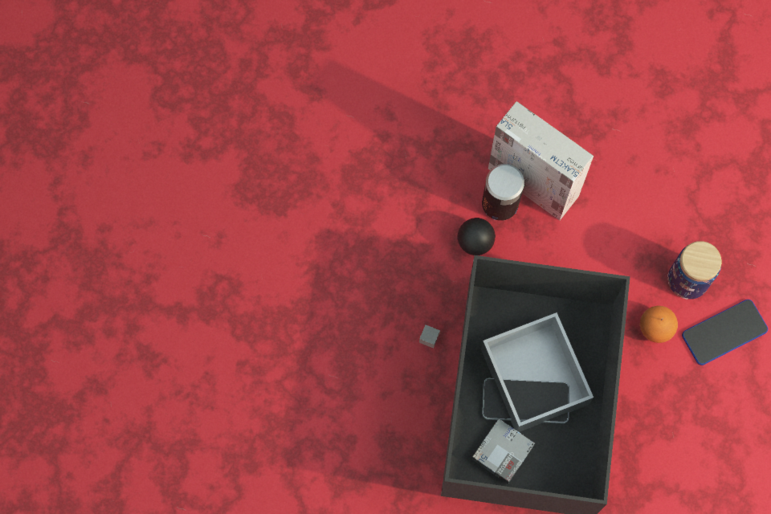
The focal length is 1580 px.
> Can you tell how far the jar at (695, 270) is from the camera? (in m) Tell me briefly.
Somewhere near 2.7 meters.
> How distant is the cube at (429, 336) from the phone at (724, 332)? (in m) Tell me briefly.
Somewhere around 0.5 meters.
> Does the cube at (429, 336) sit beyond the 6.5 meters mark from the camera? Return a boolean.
false
